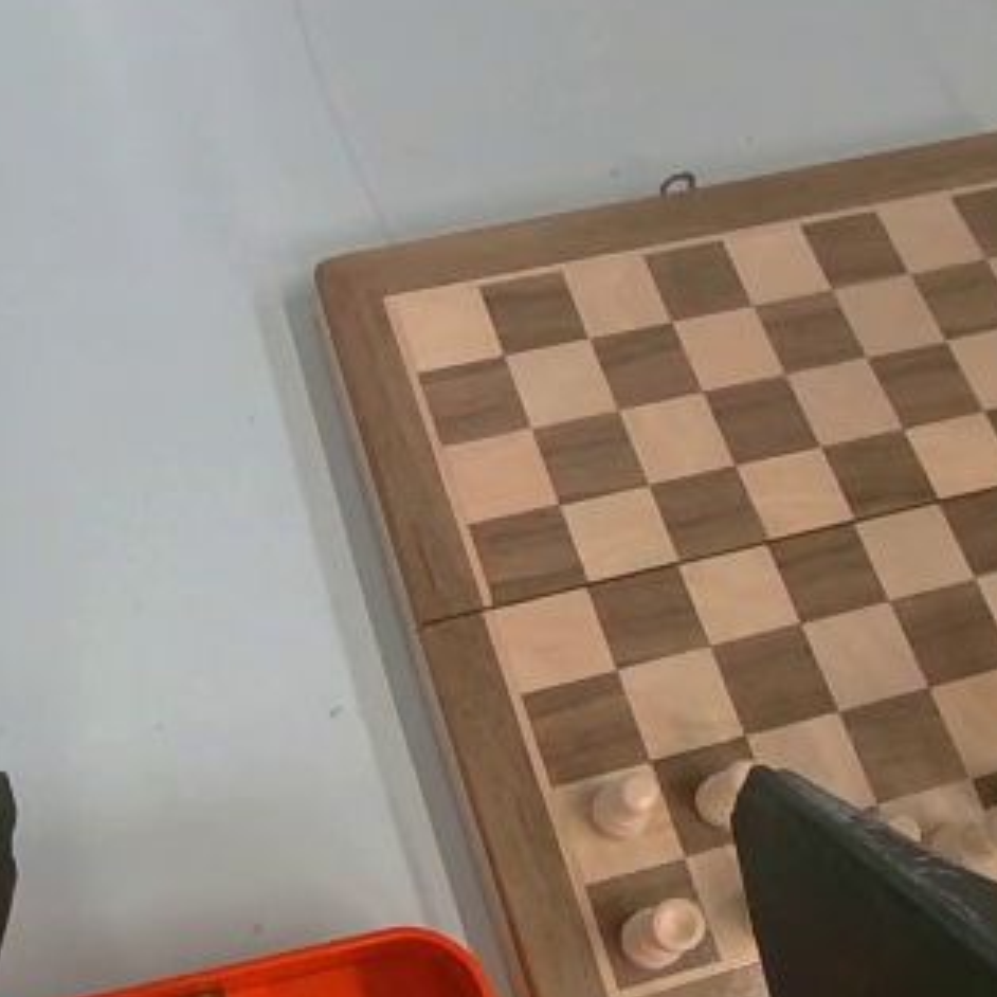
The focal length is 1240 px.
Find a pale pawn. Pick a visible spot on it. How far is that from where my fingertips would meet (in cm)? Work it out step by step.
Where the fingertips would meet: at (376, 776), depth: about 14.9 cm
Pale pawn: at (658, 935), depth: about 33.6 cm
Ahead = object depth - fingertip depth = 33.6 - 14.9 = 18.7 cm
Right of the fingertips: about 7.4 cm
Down from the fingertips: about 6.5 cm
Total distance = sqrt(ahead^2 + right^2 + down^2) = sqrt(18.7^2 + 7.4^2 + 6.5^2) = 21.1 cm
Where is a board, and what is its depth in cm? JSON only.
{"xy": [830, 474], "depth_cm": 40.7}
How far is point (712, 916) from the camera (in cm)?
35.0
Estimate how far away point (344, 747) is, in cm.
39.0
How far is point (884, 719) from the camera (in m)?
0.37
